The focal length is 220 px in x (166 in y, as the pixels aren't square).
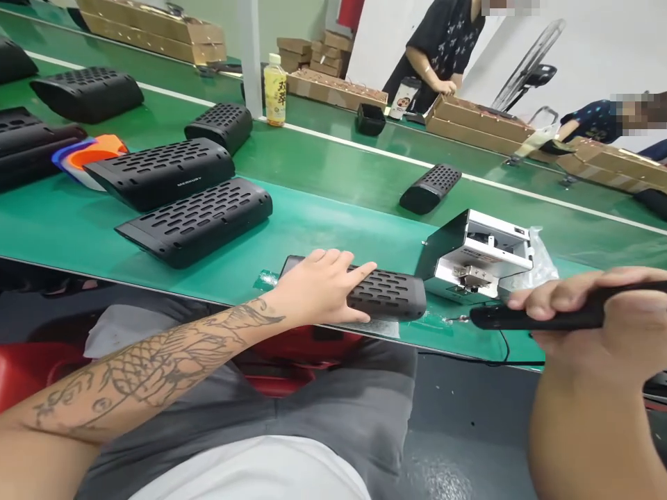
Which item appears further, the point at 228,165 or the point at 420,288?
the point at 228,165

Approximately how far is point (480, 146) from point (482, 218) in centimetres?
95.8

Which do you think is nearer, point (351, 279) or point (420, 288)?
point (351, 279)

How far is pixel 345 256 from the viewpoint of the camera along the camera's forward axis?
307mm

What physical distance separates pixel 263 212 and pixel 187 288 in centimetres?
22.4

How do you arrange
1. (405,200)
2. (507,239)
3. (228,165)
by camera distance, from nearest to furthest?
(507,239)
(228,165)
(405,200)

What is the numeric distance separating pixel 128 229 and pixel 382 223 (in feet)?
1.552

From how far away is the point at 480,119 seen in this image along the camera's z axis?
94.1cm

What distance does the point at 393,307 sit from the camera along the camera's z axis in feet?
1.016

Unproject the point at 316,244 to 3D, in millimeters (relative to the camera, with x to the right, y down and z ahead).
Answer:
(-37, -16, 469)

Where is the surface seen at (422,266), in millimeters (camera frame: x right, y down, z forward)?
(200, 50, 478)

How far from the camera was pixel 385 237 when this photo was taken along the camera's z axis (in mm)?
517

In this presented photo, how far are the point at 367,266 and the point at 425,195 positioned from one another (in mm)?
374

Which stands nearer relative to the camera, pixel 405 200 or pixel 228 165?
pixel 228 165

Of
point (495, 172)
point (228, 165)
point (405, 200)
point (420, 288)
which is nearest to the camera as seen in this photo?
point (420, 288)

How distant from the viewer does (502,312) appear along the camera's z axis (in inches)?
8.45

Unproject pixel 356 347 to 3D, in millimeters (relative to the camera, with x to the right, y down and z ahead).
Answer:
(60, 331, 546)

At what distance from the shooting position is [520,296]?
199mm

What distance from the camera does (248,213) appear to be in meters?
0.390

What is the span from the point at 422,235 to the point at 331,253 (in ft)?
1.113

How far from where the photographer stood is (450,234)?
1.777ft

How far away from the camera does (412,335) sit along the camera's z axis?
1.230 ft

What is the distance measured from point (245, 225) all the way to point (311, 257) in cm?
20.4
